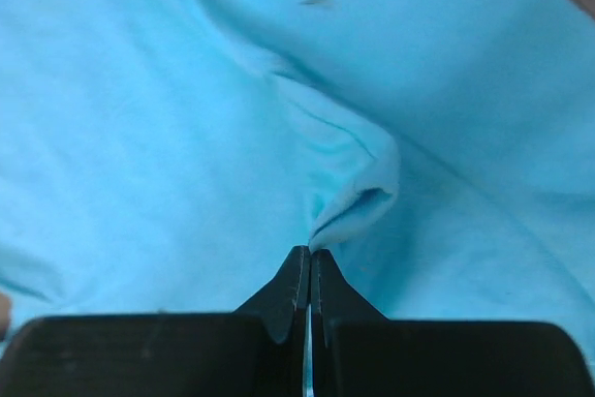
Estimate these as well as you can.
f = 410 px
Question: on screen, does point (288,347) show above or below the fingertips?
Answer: below

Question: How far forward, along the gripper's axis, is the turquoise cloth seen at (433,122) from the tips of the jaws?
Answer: roughly 5.1cm

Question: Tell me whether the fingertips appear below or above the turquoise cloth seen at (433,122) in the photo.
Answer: below

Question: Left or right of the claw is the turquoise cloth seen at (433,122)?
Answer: right

